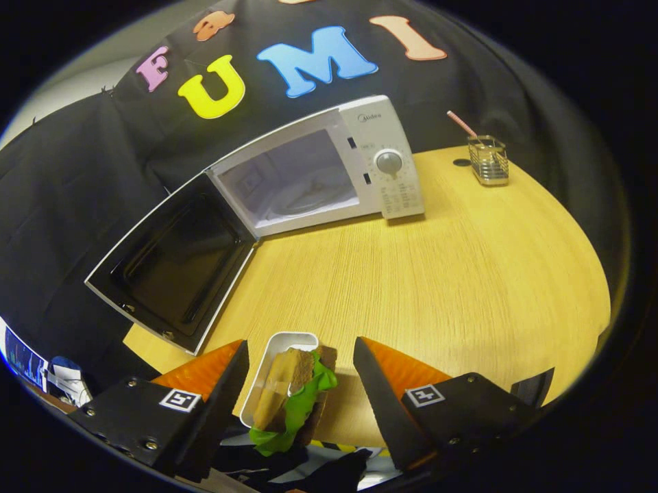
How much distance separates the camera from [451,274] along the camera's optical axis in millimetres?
274

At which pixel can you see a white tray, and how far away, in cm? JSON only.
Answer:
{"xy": [284, 343], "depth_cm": 26.2}

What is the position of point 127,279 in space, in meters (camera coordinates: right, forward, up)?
(-0.276, 0.213, -0.050)

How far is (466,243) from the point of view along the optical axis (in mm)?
301

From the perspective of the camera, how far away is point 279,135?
314 mm

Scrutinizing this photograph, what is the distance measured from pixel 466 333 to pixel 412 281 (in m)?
0.12

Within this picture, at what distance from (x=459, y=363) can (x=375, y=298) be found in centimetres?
15.4

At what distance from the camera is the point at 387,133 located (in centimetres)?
27.5

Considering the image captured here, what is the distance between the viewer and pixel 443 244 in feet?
1.05

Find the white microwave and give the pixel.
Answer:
[335, 172]

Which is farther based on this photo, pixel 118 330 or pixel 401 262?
pixel 118 330

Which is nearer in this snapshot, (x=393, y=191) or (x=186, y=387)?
(x=186, y=387)

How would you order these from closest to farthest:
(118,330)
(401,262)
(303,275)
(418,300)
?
(418,300), (401,262), (303,275), (118,330)

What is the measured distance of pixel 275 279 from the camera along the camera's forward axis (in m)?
0.41

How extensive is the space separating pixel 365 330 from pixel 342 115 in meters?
0.33

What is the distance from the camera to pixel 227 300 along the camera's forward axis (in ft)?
1.35

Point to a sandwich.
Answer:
(291,398)

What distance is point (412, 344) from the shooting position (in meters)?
0.23

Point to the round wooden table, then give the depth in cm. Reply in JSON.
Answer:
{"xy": [472, 273], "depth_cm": 25.8}

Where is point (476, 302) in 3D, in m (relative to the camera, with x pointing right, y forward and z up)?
(0.185, 0.226, -0.076)

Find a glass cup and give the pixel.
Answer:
[489,161]

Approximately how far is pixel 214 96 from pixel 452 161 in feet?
2.90
